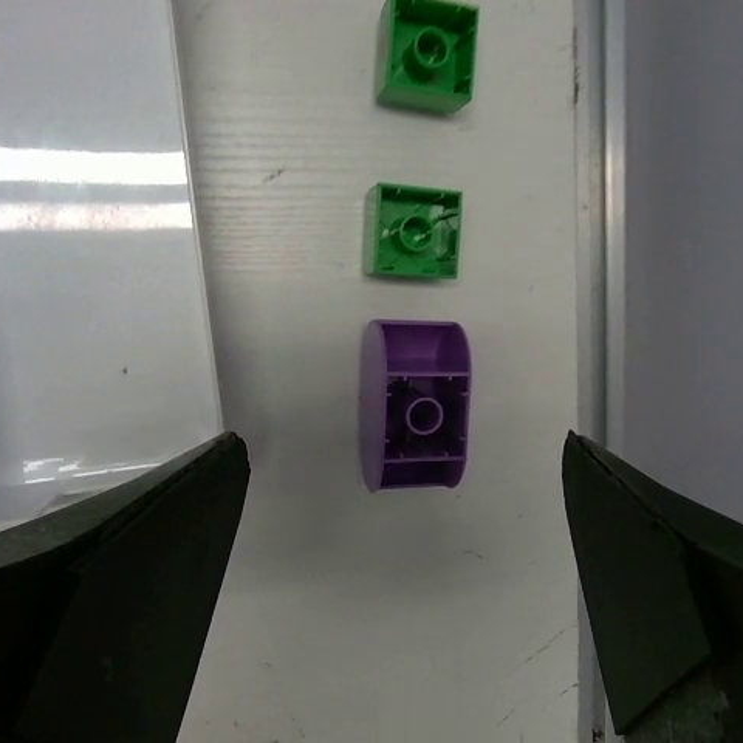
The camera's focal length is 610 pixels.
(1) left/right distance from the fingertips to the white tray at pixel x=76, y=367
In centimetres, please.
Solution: About 11.7 centimetres left, I think.
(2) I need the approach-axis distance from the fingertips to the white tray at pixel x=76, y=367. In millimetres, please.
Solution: Roughly 54 millimetres.
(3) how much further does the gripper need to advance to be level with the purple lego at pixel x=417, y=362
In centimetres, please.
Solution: About 6.3 centimetres along the axis.
